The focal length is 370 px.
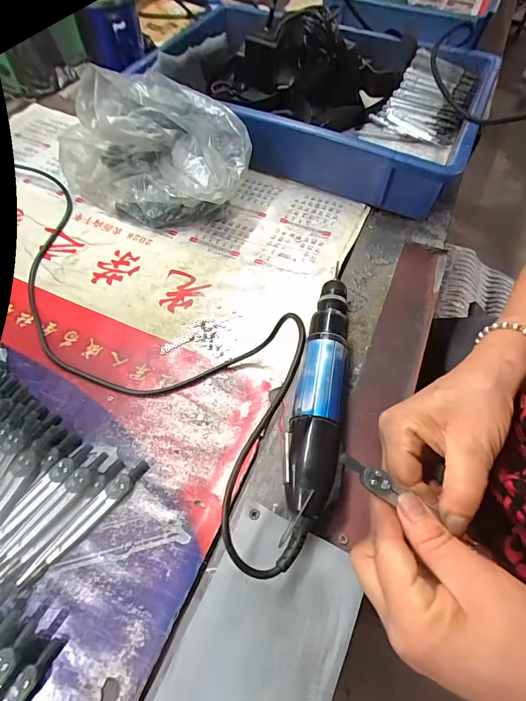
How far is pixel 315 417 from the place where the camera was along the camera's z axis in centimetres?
27.4

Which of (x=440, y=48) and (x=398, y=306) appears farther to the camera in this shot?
(x=440, y=48)

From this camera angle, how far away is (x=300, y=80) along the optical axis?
0.543 meters

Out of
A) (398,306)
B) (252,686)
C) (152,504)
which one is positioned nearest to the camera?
(252,686)

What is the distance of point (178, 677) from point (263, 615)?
2.34 inches

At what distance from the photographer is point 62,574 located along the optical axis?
259 mm

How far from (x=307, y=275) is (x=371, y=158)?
13.9 centimetres

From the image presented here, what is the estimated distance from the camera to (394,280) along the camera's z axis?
39.3cm

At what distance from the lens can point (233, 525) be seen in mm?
276

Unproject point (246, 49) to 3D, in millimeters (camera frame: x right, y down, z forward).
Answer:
(-23, -416, 515)

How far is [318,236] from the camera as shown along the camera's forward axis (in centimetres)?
42.7

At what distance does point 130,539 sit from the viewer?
0.887 feet

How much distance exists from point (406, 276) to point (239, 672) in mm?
362

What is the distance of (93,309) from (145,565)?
0.784 ft

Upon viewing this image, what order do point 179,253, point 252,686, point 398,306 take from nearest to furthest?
point 252,686 → point 398,306 → point 179,253

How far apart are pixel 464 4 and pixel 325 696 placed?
1187 mm

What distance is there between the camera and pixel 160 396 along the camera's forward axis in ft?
1.076

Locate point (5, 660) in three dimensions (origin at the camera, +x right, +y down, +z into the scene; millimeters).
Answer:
(-151, 182, 220)

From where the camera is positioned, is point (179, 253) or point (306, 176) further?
point (306, 176)

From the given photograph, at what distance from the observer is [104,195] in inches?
17.36

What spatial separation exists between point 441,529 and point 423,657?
6.1cm

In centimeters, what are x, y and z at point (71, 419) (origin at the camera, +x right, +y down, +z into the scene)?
(-16.4, 5.9, 31.9)

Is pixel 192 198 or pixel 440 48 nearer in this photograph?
pixel 192 198
